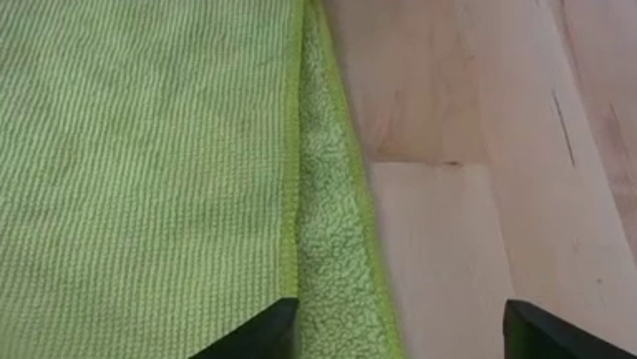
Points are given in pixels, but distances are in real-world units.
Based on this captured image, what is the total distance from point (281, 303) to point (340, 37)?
14.1 centimetres

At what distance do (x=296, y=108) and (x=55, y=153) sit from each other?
0.264 feet

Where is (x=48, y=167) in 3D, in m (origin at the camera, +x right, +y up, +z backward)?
(-0.086, 0.004, -0.177)

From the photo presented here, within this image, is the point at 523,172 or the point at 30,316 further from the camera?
the point at 523,172

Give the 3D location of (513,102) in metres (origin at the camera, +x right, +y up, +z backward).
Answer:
(0.077, 0.030, -0.211)

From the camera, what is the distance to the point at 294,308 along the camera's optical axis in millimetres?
101

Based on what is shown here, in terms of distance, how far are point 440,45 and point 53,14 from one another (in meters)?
0.15

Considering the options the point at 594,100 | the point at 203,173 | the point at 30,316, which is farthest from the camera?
the point at 594,100

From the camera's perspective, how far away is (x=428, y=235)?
0.581 ft

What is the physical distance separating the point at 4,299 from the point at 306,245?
86 mm

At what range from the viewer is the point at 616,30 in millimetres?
240

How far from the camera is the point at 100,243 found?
16.5 cm

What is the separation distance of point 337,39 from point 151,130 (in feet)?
0.27

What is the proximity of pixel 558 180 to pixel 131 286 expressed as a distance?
15.0 centimetres

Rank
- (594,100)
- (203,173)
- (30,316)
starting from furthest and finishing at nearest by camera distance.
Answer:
(594,100) → (203,173) → (30,316)

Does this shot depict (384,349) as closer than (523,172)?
Yes

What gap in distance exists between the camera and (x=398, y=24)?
0.743ft

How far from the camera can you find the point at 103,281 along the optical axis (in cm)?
16.0

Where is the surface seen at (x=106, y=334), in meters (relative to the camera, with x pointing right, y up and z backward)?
(-0.060, -0.044, -0.152)

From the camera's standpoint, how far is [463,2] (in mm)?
238

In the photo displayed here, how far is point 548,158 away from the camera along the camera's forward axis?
0.20 m

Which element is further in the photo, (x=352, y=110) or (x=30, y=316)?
(x=352, y=110)

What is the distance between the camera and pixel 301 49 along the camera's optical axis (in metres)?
0.21
